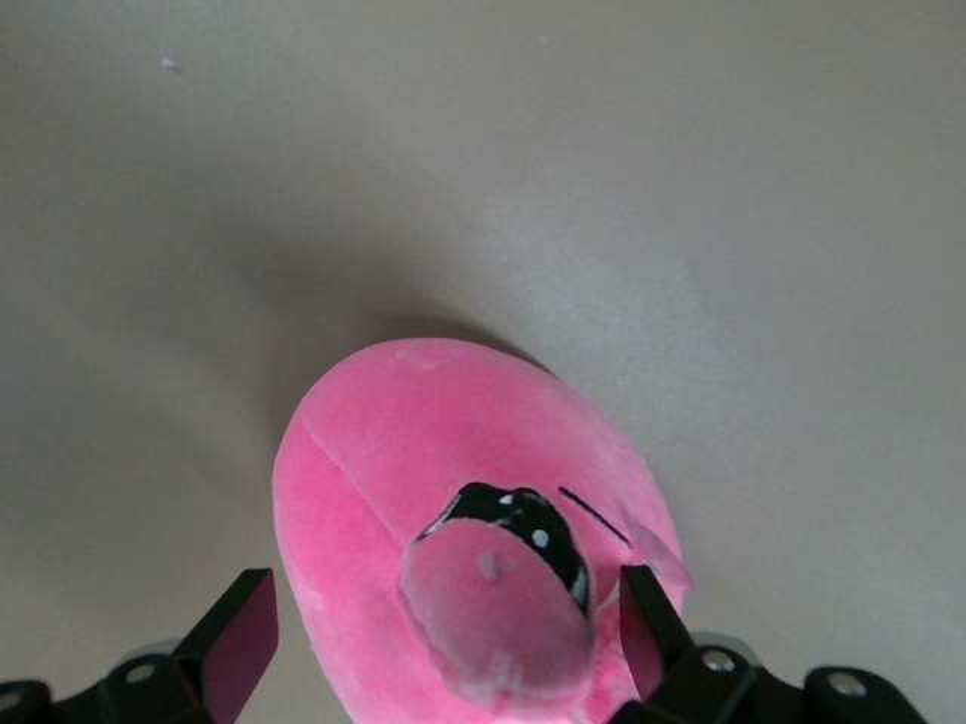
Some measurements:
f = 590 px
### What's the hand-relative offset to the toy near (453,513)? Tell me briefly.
It's 0.000 m to the right, 0.010 m up and 0.023 m forward.

